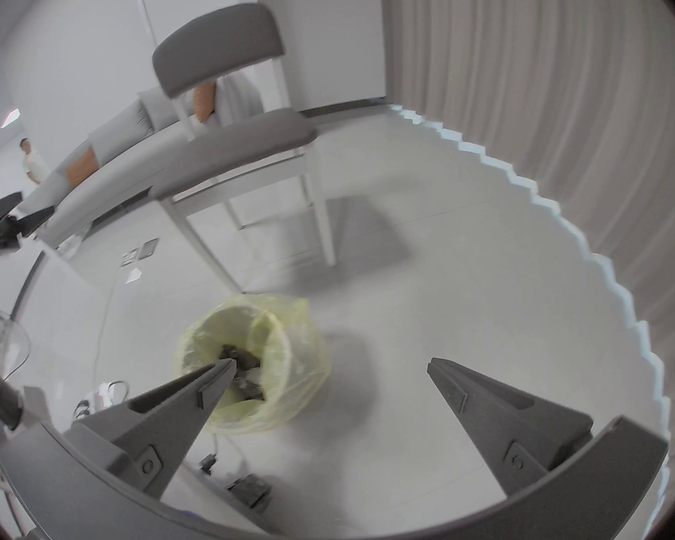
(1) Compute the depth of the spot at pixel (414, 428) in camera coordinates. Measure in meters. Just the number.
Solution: 0.411
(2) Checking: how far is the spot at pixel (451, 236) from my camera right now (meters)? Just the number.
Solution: 0.726
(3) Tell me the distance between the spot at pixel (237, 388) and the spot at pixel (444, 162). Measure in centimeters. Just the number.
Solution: 137.7
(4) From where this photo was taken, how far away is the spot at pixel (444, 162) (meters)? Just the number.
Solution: 1.044
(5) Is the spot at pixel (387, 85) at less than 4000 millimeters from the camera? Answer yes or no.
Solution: Yes.
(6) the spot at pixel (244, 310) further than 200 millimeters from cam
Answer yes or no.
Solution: Yes.
